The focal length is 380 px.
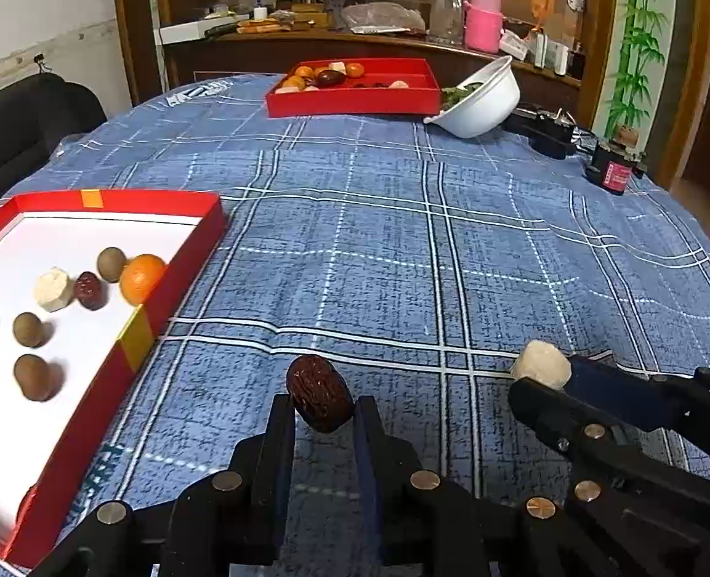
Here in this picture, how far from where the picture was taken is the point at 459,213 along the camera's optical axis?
0.31 m

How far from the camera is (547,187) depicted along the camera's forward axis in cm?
33.9

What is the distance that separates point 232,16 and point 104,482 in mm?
1197

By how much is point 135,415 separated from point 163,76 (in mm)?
1518

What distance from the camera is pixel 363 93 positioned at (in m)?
0.45

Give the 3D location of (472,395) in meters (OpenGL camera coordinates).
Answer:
(0.060, -0.053, -0.180)

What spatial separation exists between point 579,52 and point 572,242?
0.65 meters

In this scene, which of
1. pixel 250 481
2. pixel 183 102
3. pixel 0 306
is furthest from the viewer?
pixel 183 102

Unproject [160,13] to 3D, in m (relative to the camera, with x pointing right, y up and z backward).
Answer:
(-0.597, 0.919, -0.874)

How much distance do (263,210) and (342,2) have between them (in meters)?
0.80

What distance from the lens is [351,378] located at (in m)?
0.18

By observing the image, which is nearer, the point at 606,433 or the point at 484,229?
the point at 606,433

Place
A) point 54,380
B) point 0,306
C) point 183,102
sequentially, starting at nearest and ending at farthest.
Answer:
point 54,380 < point 0,306 < point 183,102

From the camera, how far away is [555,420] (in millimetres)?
114

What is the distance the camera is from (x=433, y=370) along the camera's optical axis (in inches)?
7.53

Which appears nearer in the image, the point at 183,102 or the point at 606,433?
the point at 606,433

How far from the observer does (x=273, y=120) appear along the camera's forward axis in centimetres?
46.3

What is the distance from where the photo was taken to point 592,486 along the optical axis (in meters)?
0.07

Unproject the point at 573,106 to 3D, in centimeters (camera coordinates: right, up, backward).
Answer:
(49.4, 40.7, -67.2)

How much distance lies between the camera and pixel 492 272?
0.26 m

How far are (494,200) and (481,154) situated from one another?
117mm

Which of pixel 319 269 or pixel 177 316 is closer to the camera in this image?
pixel 177 316

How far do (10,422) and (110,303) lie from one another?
0.10m
